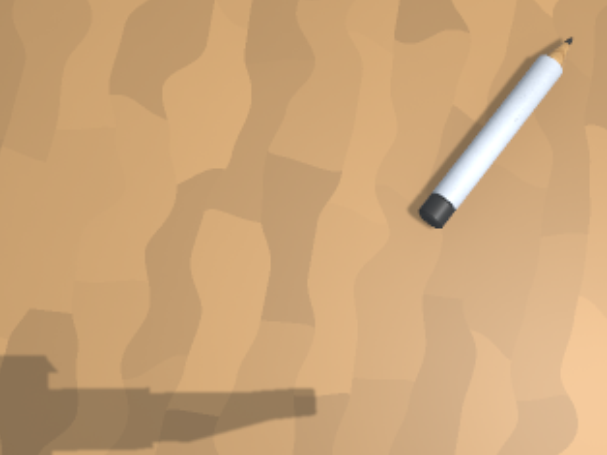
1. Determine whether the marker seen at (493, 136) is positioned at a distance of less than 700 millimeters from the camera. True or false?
true
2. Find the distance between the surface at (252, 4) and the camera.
303 millimeters
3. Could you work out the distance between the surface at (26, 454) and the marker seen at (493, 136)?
210 millimeters
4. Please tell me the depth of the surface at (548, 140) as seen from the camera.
296 millimeters
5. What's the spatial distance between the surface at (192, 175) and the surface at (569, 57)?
162 millimeters
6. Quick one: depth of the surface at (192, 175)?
292 millimeters
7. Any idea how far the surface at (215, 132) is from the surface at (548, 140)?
134 millimeters
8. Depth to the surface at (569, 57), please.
301 millimeters
